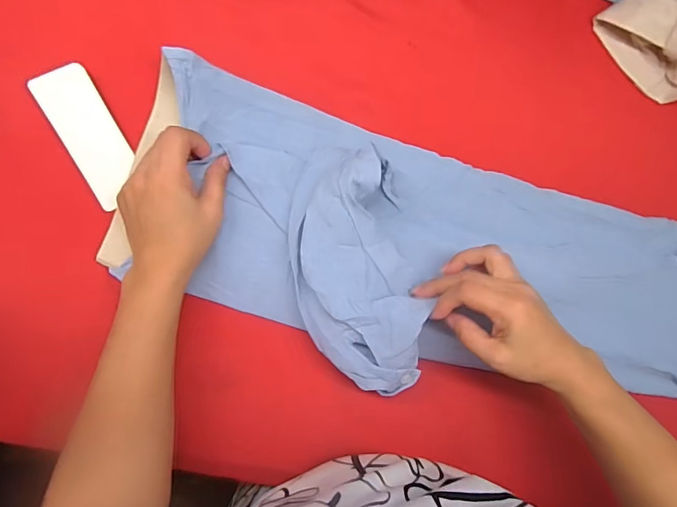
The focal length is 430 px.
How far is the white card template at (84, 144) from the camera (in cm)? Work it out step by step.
Edge pixels: (34, 77), (115, 209)
Actual size ≈ 13.8 cm
Size in pixels = sqrt((115 - 34)^2 + (209 - 77)^2) = 155 px
Distance = focal length * actual size / size in pixels = 430 * 13.8 / 155 = 38.3 cm
